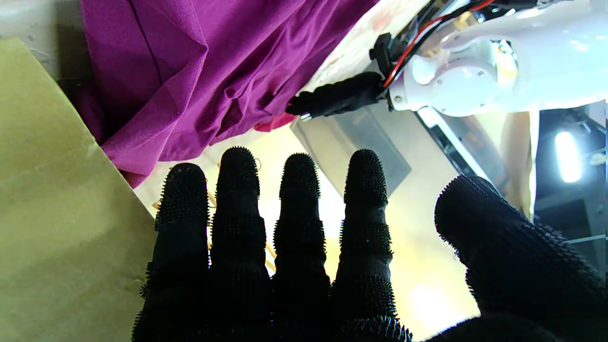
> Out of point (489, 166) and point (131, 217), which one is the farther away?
point (489, 166)
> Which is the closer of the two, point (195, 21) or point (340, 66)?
point (195, 21)
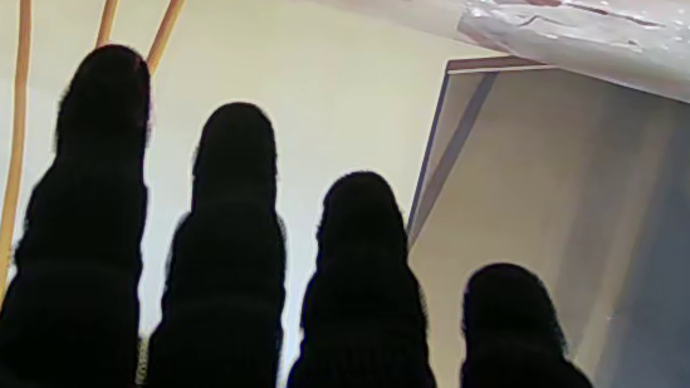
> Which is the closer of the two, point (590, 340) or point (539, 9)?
point (539, 9)
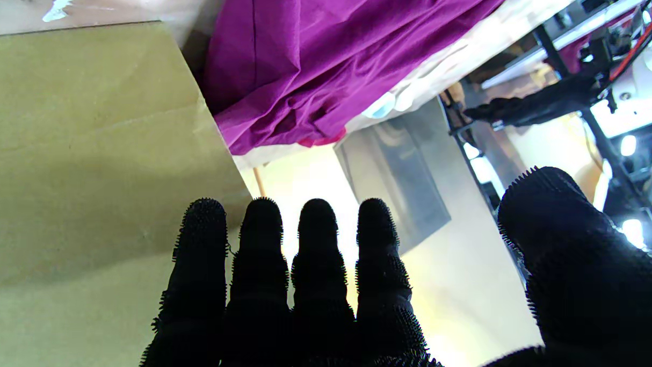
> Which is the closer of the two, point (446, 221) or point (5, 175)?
point (5, 175)
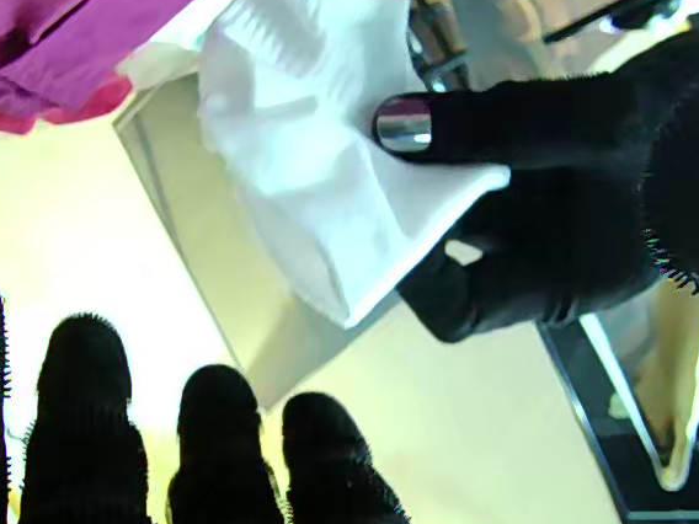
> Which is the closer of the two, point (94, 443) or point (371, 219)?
point (94, 443)
